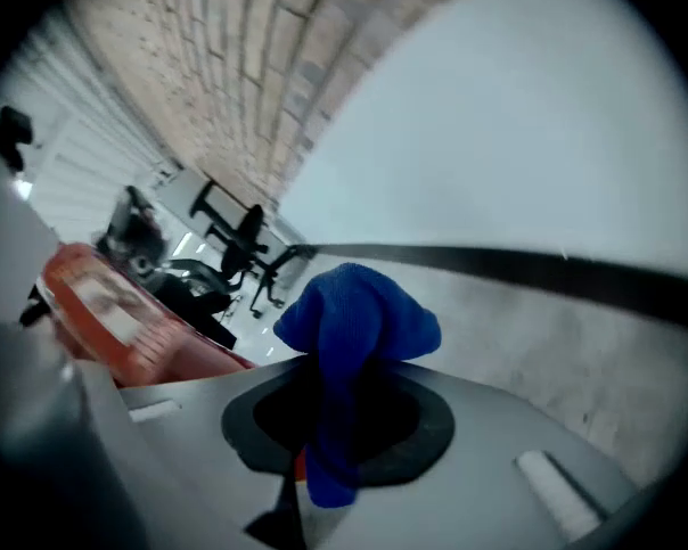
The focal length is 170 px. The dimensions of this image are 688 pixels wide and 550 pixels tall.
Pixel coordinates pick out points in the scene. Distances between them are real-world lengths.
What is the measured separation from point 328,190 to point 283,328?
416 millimetres

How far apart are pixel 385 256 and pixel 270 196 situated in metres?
0.680

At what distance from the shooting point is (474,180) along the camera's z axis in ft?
0.530

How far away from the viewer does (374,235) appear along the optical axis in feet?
1.481

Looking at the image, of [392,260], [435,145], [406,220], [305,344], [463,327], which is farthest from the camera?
[392,260]

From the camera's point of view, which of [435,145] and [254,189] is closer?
[435,145]

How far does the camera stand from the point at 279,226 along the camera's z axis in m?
1.180

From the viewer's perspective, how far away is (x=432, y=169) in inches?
7.73

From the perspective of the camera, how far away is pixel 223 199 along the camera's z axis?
1.477 meters

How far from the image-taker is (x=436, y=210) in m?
0.246

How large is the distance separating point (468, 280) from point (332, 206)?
40.0 cm

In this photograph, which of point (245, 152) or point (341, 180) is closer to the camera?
point (341, 180)

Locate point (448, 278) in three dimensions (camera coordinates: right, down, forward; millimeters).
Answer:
(208, 8, 313)

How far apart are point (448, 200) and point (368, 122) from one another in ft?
0.539

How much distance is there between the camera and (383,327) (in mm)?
96

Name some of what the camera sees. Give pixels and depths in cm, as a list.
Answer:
- cloth [353, 319]: 8.9 cm

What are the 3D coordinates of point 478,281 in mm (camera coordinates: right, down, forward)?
(239, 13, 259)

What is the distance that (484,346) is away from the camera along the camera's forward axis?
20.3 cm
